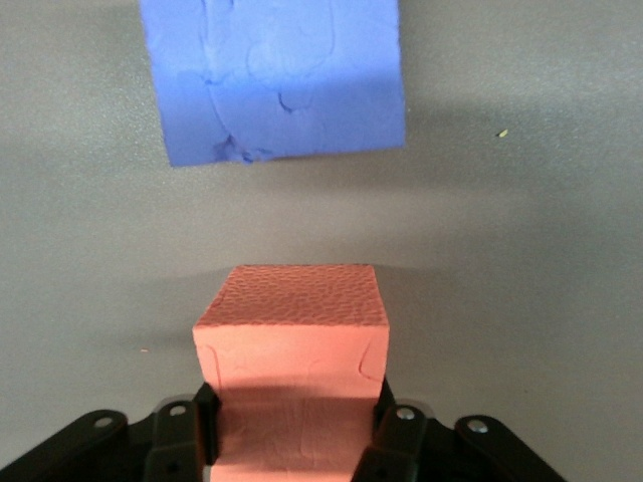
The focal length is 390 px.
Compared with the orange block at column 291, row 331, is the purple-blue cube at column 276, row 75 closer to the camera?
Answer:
yes
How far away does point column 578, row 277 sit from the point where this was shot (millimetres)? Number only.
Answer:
172
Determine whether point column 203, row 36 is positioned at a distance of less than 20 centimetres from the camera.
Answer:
yes
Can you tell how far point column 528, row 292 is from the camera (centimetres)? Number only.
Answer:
17.4
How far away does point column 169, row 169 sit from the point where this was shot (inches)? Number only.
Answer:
6.2
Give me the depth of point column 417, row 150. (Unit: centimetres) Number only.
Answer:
15.7
